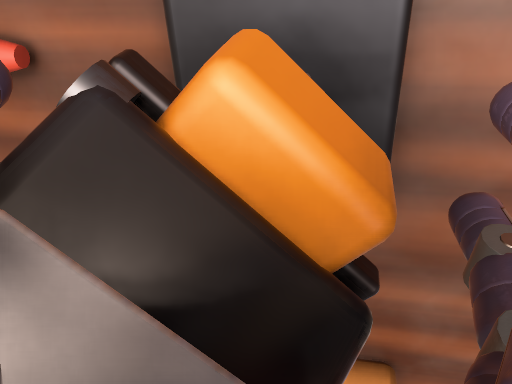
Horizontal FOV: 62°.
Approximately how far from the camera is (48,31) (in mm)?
229

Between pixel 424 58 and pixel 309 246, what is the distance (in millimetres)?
127

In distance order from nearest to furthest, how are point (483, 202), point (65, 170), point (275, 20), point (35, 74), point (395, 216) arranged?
point (65, 170), point (395, 216), point (483, 202), point (275, 20), point (35, 74)

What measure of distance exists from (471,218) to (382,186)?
0.052 metres

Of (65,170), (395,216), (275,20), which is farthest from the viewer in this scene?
(275,20)

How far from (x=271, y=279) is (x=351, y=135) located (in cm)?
5.0

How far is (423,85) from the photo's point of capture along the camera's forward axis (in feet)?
0.681

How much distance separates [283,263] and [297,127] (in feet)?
0.122

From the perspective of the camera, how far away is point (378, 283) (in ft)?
0.467

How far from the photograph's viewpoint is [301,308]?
11.9 centimetres

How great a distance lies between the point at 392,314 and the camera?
0.292 meters

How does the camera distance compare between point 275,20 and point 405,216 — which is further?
point 405,216

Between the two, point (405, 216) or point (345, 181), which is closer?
point (345, 181)

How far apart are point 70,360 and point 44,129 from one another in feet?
0.172

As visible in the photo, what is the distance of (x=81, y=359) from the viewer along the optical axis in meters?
0.094

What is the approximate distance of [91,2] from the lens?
217mm

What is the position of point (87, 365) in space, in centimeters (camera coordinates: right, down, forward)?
(-3.7, 3.8, 9.4)

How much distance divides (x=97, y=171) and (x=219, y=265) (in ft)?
0.124

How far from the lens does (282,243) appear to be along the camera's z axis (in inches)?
4.69

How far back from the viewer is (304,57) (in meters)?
0.193

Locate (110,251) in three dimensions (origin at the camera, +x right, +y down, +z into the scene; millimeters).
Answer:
(-34, 14, 101)

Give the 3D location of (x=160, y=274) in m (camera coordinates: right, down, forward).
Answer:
(-0.023, 0.020, 0.104)

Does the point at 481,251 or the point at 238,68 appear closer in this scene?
the point at 238,68
